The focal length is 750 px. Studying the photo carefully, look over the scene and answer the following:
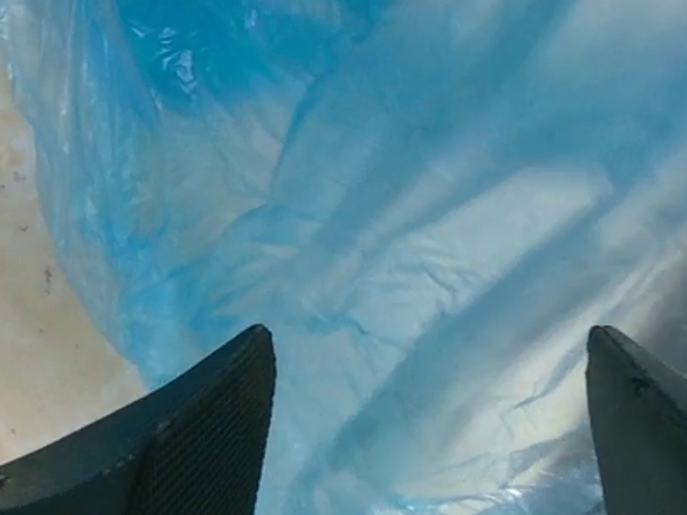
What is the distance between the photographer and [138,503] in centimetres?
8.4

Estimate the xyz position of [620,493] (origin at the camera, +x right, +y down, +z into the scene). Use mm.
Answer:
(45, 38, 117)

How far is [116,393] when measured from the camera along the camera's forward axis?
30.2 centimetres

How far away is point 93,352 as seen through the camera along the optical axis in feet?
0.985

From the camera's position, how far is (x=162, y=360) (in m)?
0.302

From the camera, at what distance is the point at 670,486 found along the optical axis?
9.2 cm

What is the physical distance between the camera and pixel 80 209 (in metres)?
0.297

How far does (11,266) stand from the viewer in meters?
0.294

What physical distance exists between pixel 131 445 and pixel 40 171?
23.5 cm

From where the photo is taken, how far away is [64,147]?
0.296m

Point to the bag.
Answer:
(517, 147)

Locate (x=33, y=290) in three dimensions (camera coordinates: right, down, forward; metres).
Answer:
(-0.115, 0.012, 0.295)
